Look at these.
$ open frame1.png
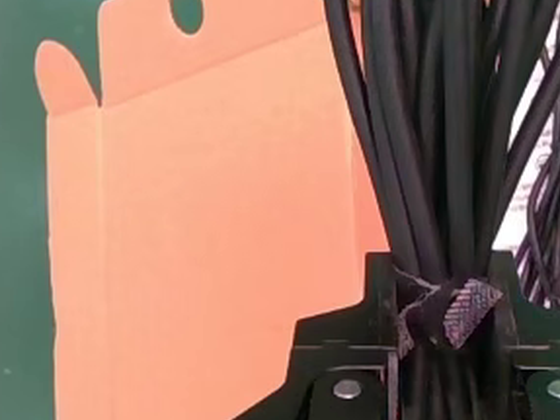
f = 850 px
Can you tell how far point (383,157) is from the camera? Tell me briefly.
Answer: Estimated at 5.8 inches.
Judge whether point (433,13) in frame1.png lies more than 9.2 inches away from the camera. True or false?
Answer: False
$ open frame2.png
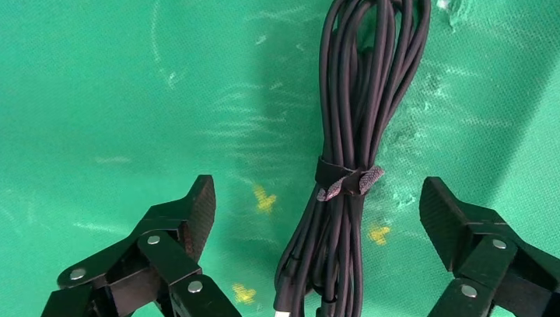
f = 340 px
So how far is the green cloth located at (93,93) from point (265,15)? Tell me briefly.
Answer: 3.8 inches or so.
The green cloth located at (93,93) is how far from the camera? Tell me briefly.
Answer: 6.9 inches from the camera.
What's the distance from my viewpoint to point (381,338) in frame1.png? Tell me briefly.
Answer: It's 5.3 inches away.
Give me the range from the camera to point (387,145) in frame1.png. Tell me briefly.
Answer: Roughly 5.8 inches from the viewpoint.
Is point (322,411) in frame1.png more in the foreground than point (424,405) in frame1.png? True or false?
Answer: True
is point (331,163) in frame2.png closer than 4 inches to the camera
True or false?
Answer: False
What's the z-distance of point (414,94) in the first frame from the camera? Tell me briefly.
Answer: I'd say 5.8 inches.
